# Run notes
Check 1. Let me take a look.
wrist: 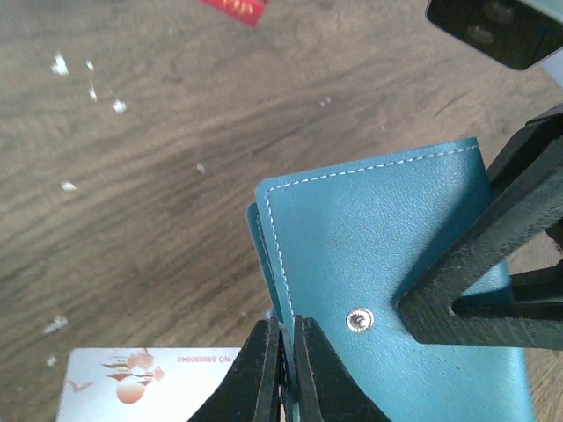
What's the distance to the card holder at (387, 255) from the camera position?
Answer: 10.7 centimeters
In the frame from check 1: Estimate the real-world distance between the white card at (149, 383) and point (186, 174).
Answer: 12.0 centimeters
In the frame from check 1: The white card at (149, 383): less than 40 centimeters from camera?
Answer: yes
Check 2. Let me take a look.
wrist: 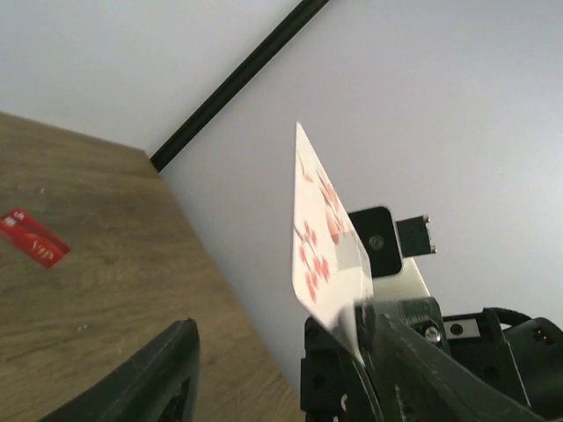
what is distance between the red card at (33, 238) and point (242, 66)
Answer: 55.7 centimeters
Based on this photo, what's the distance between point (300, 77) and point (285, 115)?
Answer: 9.1 centimeters
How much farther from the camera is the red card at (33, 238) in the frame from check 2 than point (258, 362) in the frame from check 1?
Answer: 38.0 centimeters
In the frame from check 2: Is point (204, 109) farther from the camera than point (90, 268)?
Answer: yes
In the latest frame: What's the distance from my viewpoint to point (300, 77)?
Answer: 76.4 centimeters
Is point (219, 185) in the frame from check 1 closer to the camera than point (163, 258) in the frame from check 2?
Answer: yes
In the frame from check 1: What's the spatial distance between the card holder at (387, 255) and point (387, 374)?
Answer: 3.7 centimeters
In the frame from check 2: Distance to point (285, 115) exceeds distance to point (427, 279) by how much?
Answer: 13.2 centimeters
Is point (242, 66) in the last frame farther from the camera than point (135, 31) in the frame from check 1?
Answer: yes
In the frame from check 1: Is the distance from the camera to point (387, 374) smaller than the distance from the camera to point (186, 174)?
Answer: yes
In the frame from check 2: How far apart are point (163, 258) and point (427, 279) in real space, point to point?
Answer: 48.9 centimeters
